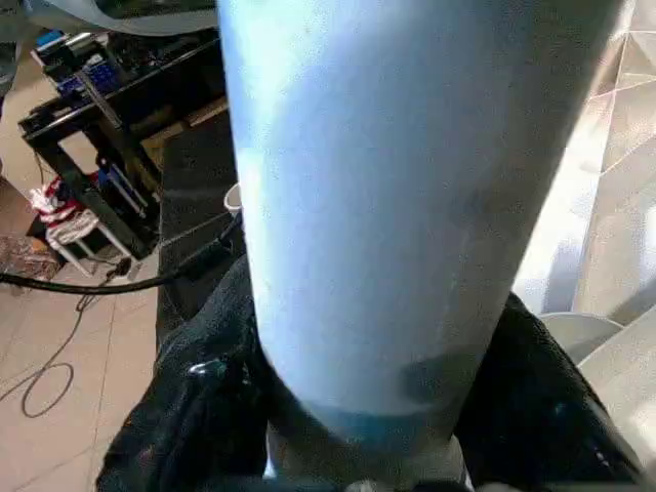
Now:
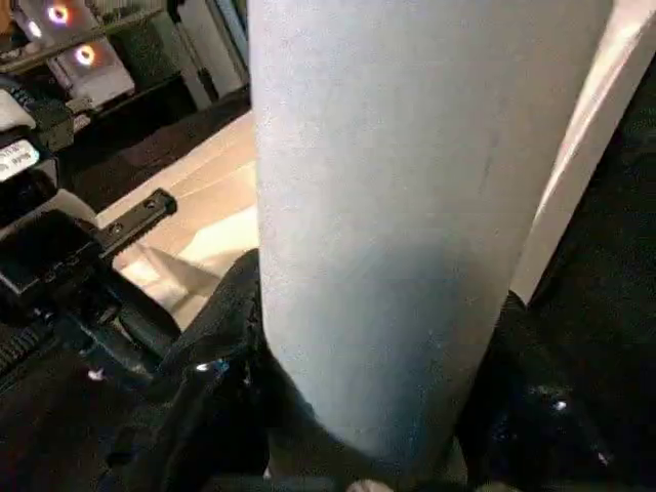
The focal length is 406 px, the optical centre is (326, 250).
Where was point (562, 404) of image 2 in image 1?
on the gripper
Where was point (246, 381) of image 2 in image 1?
on the gripper
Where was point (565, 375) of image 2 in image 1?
on the gripper
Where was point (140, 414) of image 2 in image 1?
on the gripper
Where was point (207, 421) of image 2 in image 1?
on the gripper
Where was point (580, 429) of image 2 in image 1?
on the gripper
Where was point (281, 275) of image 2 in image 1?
moved
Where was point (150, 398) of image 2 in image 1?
on the gripper
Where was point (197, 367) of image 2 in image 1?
on the gripper
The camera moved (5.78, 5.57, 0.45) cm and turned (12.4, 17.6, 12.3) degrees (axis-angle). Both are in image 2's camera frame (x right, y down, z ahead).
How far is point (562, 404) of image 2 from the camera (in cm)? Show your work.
Match in image 1: it moves with the camera, so can't triangulate
Depth ≈ 6.2 cm
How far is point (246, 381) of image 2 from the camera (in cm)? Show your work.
Match in image 1: it moves with the camera, so can't triangulate
Depth ≈ 7.2 cm
